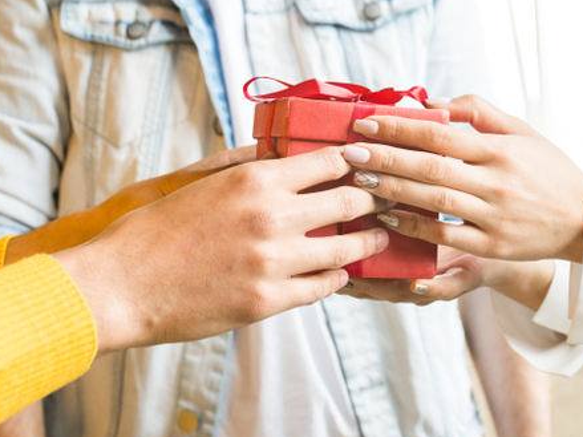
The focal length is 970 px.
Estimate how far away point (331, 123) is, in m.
0.81
